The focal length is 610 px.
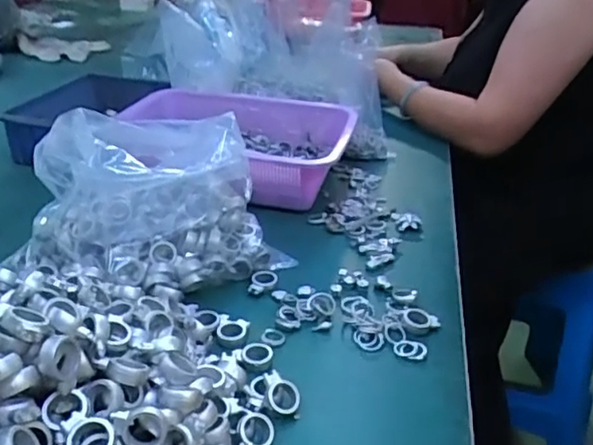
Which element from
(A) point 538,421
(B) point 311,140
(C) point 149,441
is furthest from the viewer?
(A) point 538,421

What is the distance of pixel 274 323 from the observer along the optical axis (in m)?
0.54

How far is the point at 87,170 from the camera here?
48.4cm

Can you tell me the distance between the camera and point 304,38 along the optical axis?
3.813 feet

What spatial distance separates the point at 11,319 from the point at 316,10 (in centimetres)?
88.1

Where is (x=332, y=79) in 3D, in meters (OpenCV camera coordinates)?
(0.051, -0.201, 0.857)

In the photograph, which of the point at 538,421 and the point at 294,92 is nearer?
the point at 294,92

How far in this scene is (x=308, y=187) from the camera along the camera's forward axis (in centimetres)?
68.9

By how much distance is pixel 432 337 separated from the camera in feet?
1.74

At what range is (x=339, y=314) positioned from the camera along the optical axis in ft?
1.81

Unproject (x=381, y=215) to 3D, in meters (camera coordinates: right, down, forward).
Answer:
(0.100, -0.008, 0.710)

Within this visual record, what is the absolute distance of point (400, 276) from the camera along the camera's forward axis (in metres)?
0.60

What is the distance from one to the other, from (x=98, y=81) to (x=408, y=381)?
0.68 metres

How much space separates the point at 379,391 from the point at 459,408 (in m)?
0.06

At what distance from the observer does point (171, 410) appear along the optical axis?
14.72 inches

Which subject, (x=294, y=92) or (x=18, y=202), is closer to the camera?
(x=18, y=202)

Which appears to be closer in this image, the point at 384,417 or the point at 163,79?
the point at 384,417

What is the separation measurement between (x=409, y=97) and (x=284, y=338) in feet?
1.71

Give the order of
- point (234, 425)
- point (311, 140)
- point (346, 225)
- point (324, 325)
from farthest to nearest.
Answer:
1. point (311, 140)
2. point (346, 225)
3. point (324, 325)
4. point (234, 425)

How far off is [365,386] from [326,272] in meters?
0.15

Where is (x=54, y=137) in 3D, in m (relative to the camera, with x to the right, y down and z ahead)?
(-0.205, -0.072, 0.515)

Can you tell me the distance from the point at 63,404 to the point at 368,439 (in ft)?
0.69

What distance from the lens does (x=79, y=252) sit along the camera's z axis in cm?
55.6
